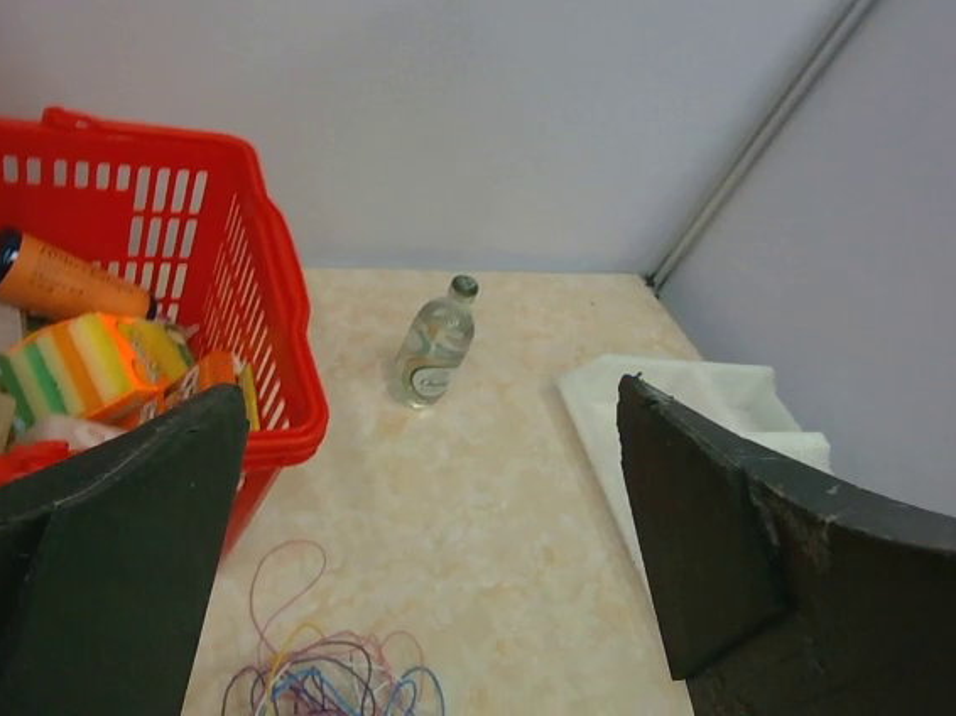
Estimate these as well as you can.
Ignore everything else; how wide is the bottle seen at x=439, y=336? Answer: 6.3 centimeters
How far from the camera would you say the red basket is? Answer: 57.2 centimeters
What is the depth value of the bottle seen at x=439, y=336? Answer: 66.8 centimeters
